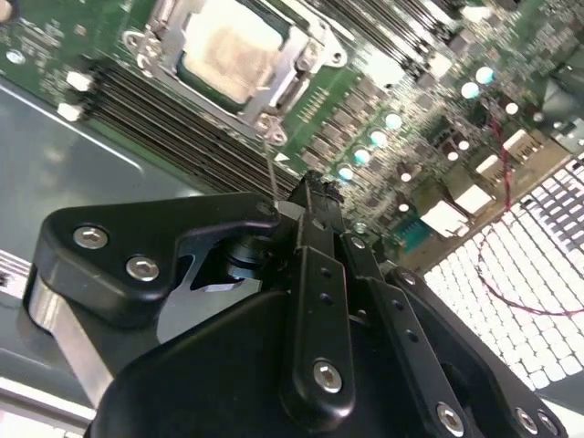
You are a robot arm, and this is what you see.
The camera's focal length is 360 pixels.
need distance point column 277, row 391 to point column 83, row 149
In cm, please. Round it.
21 cm
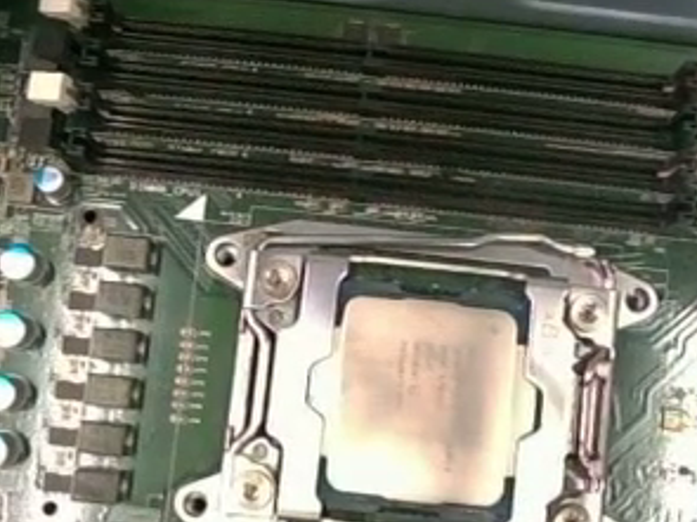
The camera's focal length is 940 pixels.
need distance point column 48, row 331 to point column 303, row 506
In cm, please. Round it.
7 cm
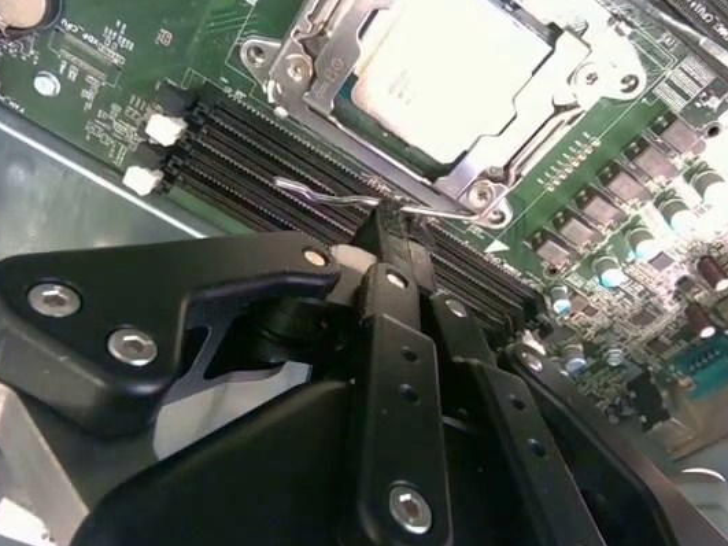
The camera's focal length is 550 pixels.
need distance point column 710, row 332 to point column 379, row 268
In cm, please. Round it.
15 cm
